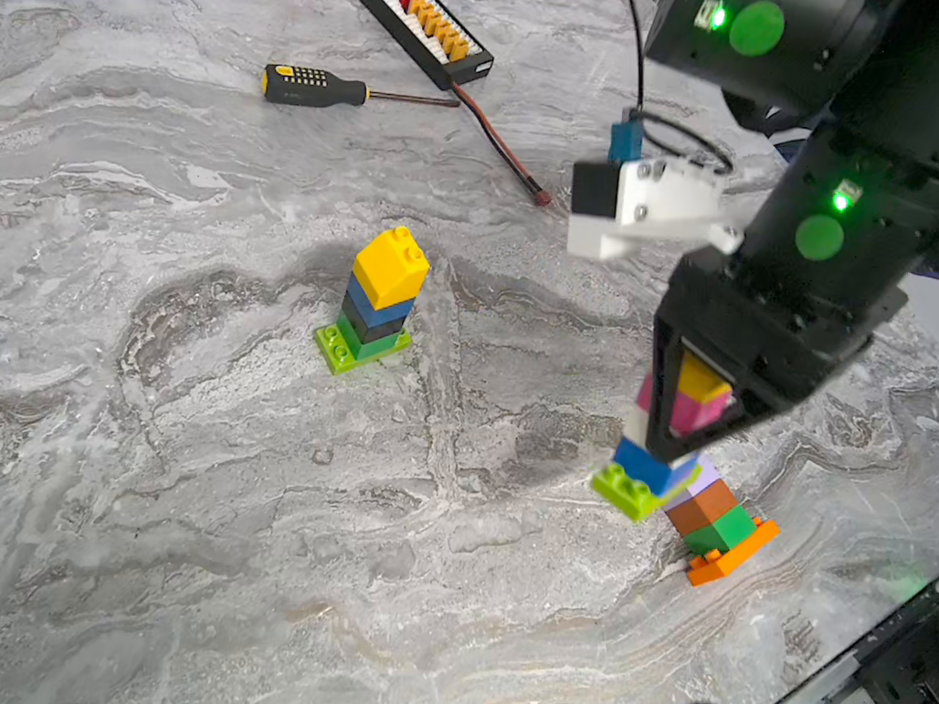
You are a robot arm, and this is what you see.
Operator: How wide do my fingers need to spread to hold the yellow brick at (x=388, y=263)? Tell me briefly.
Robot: The real width of the yellow brick at (x=388, y=263) is roughly 4.2 cm.
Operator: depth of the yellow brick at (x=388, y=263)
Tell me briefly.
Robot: The yellow brick at (x=388, y=263) sits 36.9 cm from the camera.
